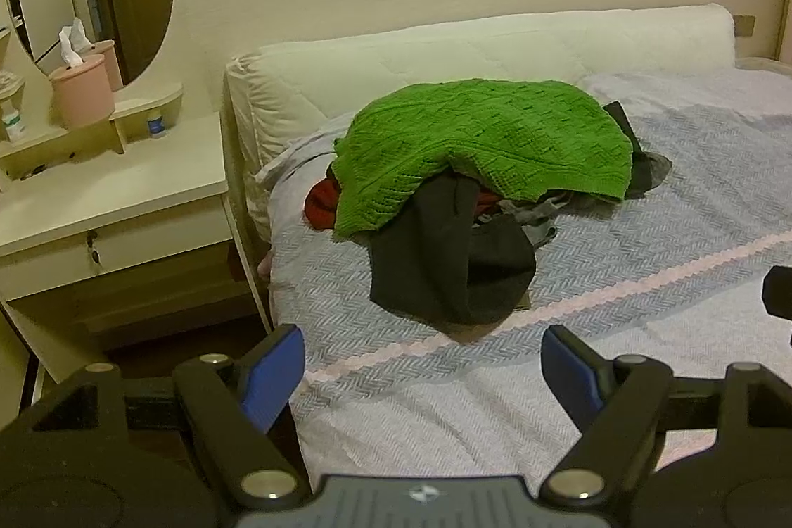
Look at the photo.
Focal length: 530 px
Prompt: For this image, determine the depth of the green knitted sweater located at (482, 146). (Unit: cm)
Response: 72.9

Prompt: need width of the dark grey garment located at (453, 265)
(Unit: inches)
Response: 8.0

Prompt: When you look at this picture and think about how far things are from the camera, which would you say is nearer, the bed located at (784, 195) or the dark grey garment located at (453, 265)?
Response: dark grey garment

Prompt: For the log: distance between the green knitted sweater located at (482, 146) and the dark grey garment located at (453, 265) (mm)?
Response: 178

